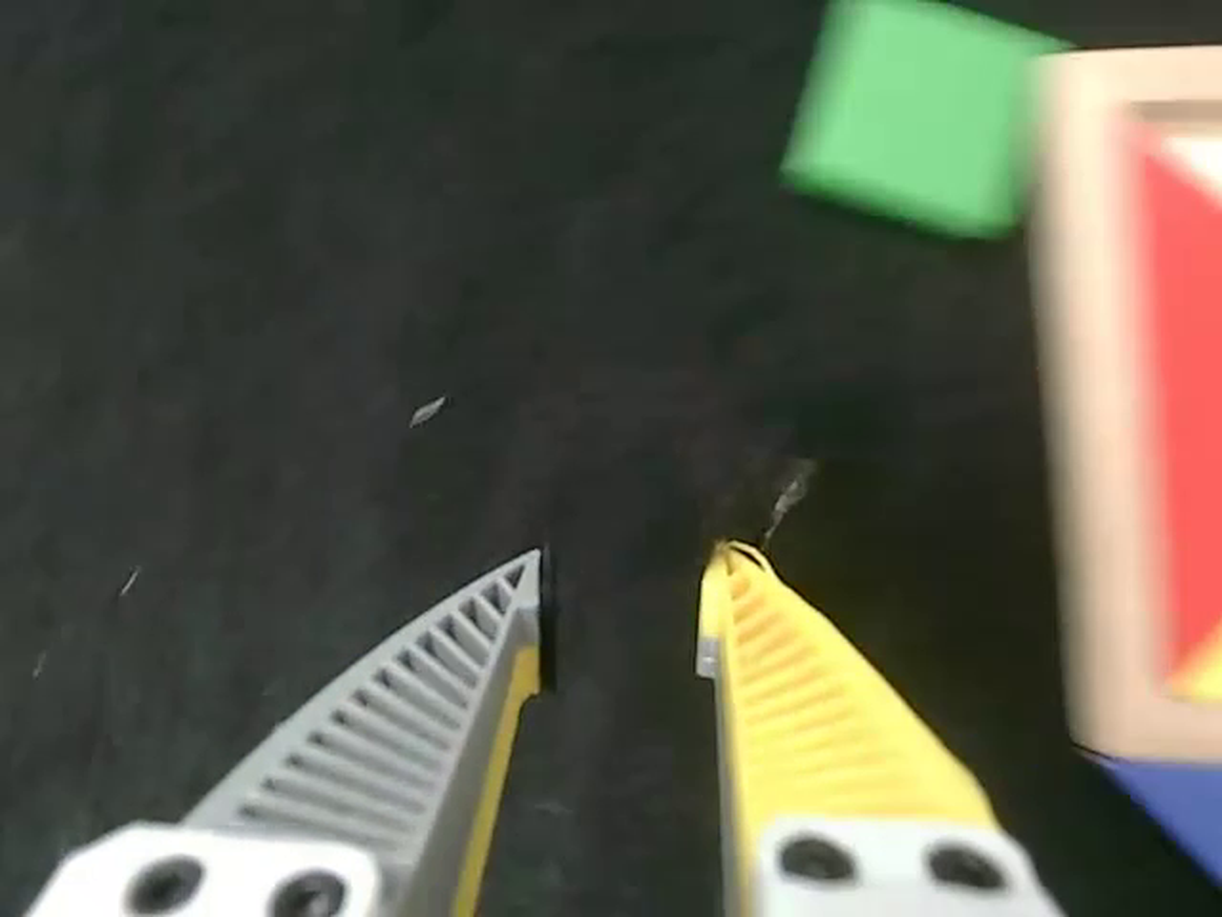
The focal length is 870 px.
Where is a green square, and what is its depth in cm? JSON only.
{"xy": [907, 115], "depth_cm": 15.1}
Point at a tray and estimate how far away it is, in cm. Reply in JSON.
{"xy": [1087, 383], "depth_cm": 15.0}
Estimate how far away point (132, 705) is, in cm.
16.5
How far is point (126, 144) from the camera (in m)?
0.171
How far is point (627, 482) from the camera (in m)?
0.159
